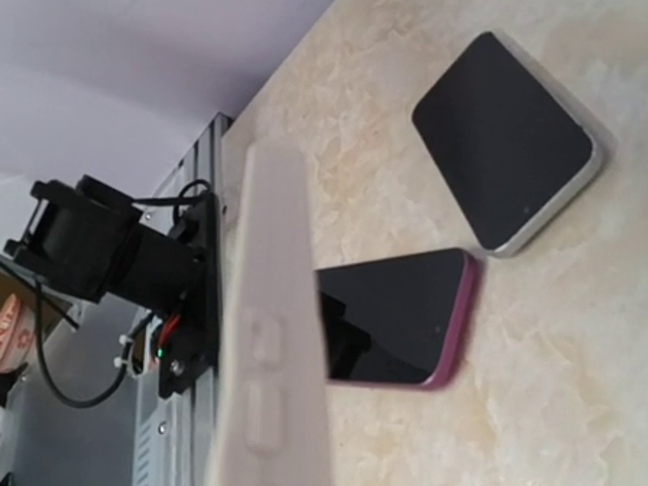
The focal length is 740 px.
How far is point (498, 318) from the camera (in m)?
0.321
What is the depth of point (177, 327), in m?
0.586
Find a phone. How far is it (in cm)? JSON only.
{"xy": [511, 152], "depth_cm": 34.2}
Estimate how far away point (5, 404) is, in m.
1.025
